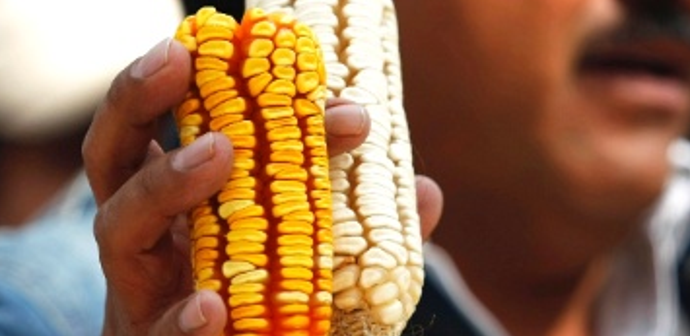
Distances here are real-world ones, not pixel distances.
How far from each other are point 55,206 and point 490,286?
1.04 meters

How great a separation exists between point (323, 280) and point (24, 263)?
71 centimetres

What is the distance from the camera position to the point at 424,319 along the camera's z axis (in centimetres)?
165

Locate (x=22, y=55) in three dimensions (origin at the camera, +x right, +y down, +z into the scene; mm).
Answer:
(-581, -203, 3656)

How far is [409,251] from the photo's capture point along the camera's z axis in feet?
4.48

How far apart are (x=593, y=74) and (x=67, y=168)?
67.1 inches

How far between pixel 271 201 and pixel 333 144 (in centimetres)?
7

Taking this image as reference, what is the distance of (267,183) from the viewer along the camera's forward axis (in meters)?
1.30

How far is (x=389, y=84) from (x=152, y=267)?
0.21m

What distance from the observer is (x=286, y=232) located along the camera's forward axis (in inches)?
50.8

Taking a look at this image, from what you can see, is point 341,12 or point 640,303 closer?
point 341,12

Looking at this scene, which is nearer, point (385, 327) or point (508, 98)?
point (385, 327)

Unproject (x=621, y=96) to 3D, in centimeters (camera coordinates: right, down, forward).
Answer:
(29, -8, 214)

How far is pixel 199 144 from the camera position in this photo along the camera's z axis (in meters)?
1.28

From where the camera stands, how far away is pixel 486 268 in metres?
2.19

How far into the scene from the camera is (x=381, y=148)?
4.56 feet

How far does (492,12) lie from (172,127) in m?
0.74

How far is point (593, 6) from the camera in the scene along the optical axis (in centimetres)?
212

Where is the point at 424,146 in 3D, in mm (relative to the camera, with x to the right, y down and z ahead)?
(72, -19, 1842)

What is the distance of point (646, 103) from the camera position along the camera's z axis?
7.04 ft

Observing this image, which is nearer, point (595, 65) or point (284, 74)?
point (284, 74)
